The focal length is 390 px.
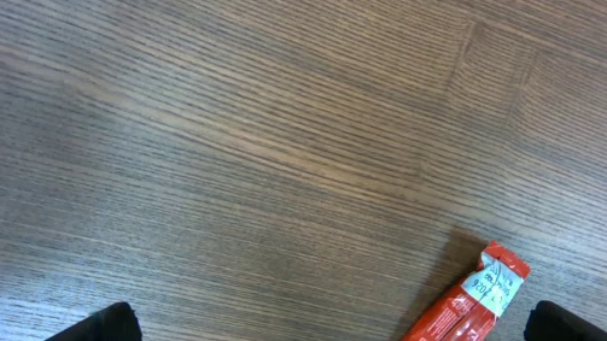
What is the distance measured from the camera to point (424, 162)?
0.632ft

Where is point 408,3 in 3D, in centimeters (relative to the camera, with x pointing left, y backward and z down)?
(-5.0, -18.5, -8.0)

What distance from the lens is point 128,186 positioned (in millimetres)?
184

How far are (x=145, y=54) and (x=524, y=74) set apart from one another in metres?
0.18

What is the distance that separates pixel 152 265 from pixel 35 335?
61mm

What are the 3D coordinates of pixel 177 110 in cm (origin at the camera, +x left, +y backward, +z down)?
(5.6, -18.2, -2.7)

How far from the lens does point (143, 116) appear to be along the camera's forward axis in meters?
0.18

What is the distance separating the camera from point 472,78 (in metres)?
0.19

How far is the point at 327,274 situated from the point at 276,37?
0.379 ft

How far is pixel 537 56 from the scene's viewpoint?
192 millimetres

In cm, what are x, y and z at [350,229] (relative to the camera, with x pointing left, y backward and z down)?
(-2.4, -19.3, 2.9)

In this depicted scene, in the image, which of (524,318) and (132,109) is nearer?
(132,109)

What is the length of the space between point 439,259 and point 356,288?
46 millimetres

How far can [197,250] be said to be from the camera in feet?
0.62

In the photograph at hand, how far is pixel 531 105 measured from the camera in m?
0.19

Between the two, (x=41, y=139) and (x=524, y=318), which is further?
(x=524, y=318)

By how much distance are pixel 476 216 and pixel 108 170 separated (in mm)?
180

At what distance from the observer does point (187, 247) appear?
18.8cm

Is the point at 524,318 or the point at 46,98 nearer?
the point at 46,98

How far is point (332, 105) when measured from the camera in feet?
0.61

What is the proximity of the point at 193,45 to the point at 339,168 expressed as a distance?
8.6 cm
